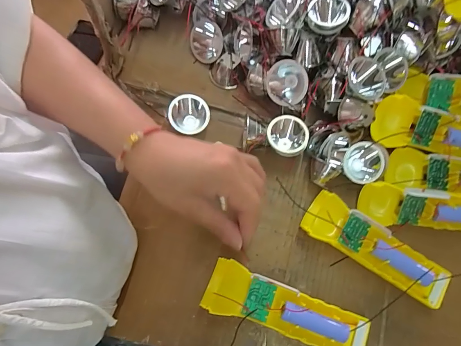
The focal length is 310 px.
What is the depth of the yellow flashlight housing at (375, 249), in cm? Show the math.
Endpoints: (308, 207), (446, 290)
True size ~ 16.8 cm
Size in pixels = sqrt((446 - 308)**2 + (290 - 207)**2) = 161 px
Depth = focal length * true size / size in pixels = 310 * 16.8 / 161 = 32.3 cm
